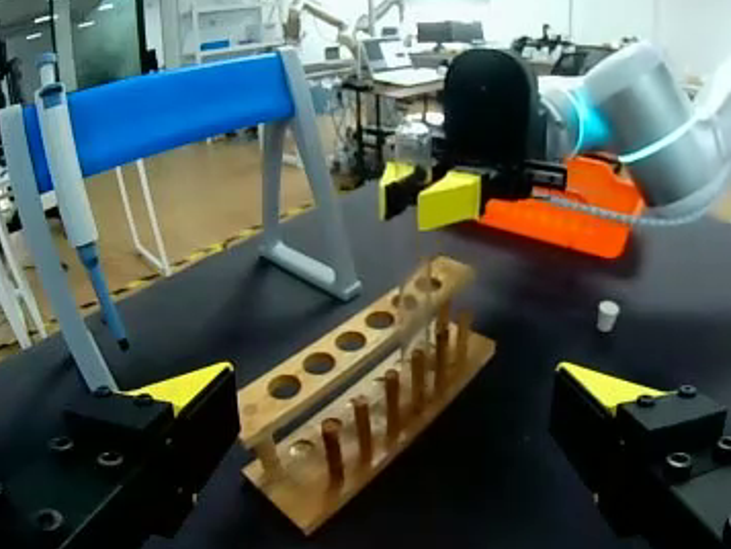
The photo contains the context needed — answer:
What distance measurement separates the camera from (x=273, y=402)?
255mm

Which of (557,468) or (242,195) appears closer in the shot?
(557,468)

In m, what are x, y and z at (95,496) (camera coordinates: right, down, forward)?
(-0.050, 0.043, 0.062)

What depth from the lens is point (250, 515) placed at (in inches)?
10.62

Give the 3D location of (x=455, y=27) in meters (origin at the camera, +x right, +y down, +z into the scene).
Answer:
(1.205, -3.322, 5.125)

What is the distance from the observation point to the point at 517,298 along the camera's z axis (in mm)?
471

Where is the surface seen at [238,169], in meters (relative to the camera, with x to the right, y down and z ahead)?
(-1.059, -0.846, 3.420)

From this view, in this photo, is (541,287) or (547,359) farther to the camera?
(541,287)

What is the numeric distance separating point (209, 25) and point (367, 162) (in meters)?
2.89

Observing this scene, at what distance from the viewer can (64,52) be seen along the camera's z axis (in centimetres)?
393.7

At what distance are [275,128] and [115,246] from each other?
2386mm

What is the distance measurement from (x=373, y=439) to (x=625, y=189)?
1.724ft

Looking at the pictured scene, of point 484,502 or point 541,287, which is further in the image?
point 541,287

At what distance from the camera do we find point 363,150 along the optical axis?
2.44 m

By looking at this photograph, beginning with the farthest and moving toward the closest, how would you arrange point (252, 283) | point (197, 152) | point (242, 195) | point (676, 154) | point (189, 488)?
point (197, 152), point (242, 195), point (252, 283), point (676, 154), point (189, 488)

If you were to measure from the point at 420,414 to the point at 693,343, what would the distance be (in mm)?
305

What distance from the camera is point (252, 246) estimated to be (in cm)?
60.9

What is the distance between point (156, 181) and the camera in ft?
10.83

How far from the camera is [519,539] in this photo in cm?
23.9

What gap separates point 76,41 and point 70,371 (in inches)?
225.64

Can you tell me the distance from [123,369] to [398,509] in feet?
0.99

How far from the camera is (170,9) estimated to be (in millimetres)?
3788

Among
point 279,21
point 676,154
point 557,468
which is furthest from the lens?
point 279,21
